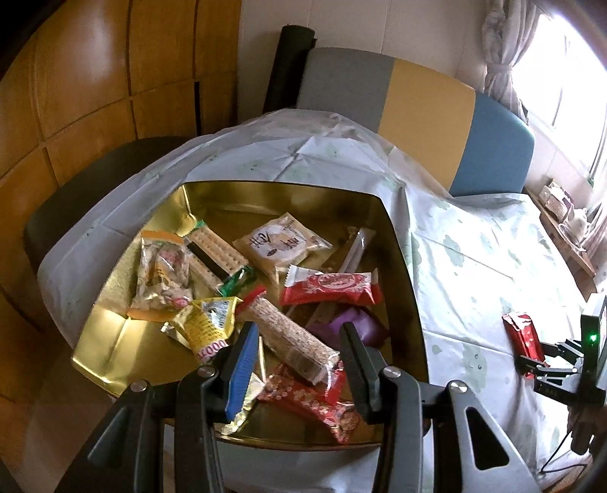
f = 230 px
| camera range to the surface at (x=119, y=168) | 17.9 inches. |
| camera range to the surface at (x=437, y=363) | 7.5 inches. |
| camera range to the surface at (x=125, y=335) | 7.1 inches. |
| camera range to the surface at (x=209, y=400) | 2.4 inches. |
